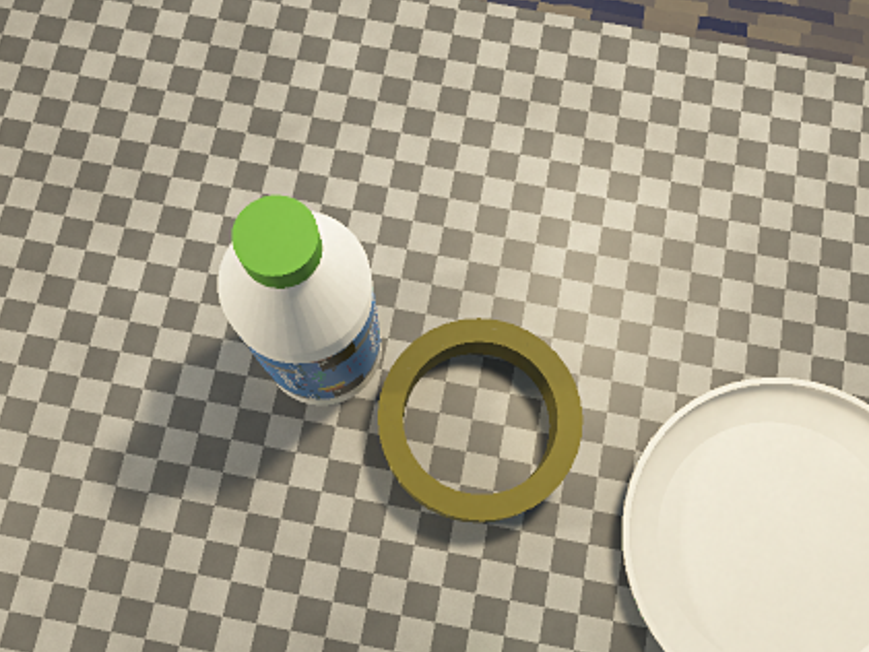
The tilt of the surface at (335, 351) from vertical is 1 degree.
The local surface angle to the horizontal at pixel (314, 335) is 59 degrees.
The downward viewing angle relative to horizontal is 73 degrees.
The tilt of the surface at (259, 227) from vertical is 90 degrees.
